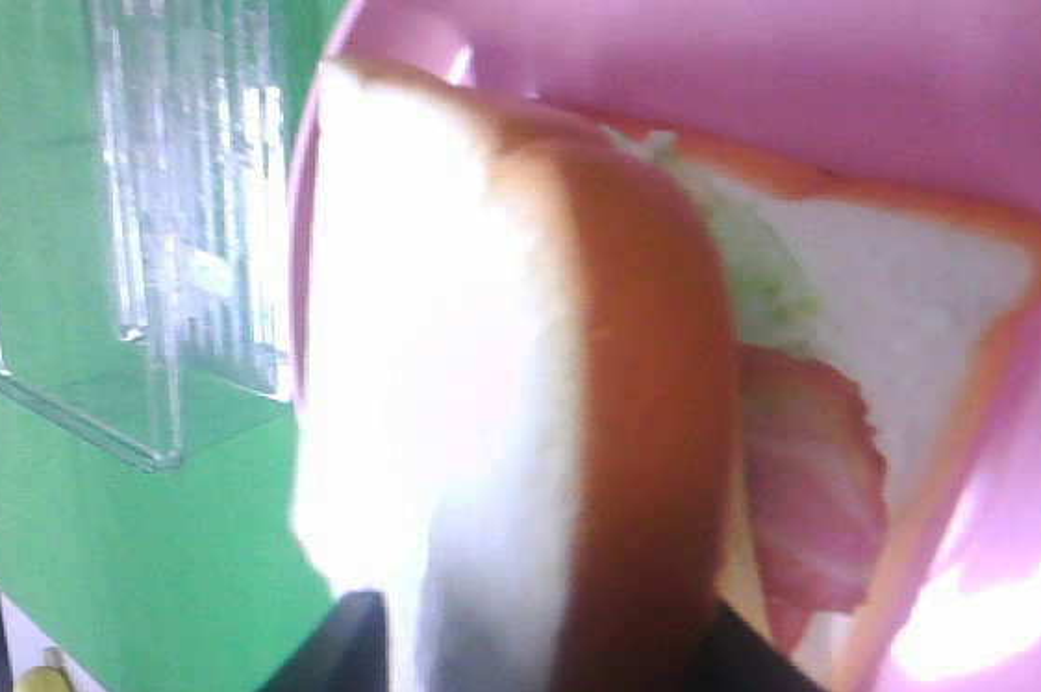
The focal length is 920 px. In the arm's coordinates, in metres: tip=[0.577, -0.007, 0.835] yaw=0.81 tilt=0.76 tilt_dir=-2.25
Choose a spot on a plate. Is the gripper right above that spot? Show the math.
Plate: at (969, 97)
Where the gripper would land: (507, 652)
Gap right in the image ≈ 0.015 m
Gap up in the image ≈ 0.064 m
Image right, in the arm's axes = (cos(yaw), sin(yaw)) = (cos(0.81), sin(0.81)) = (0.689, 0.724)
Image up, in the arm's axes = (-sin(yaw), cos(yaw)) = (-0.724, 0.689)
Move = gap right · image right + gap up · image up = 0.015 · (0.689, 0.724) + 0.064 · (-0.724, 0.689) = (-0.036, 0.055) m
New position = tip + move = (0.577, -0.007) + (-0.036, 0.055) = (0.541, 0.048) m
Distance to move = √((-0.036)² + 0.055²) = 0.066 m
Lined up (within 0.02 m)? 0.066 ≥ 0.02, so no
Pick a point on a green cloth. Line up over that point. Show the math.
Green cloth: at (169, 578)
Where the gripper would land: (507, 652)
Gap right in the image ≈ -0.260 m
Gap up in the image ≈ -0.150 m (as if seen from straight overhead; perspective puts the point's pixel above the landing spot)
Image right, in the arm's axes = (cos(yaw), sin(yaw)) = (cos(0.81), sin(0.81)) = (0.689, 0.724)
Image up, in the arm's axes = (-sin(yaw), cos(yaw)) = (-0.724, 0.689)
Move = gap right · image right + gap up · image up = -0.260 · (0.689, 0.724) + (-0.150) · (-0.724, 0.689) = (-0.071, -0.292) m
New position = tip + move = (0.577, -0.007) + (-0.071, -0.292) = (0.506, -0.299) m
Distance to move = √((-0.071)² + (-0.292)²) = 0.301 m
Already lined up (within 0.02 m)? 0.301 ≥ 0.02, so no
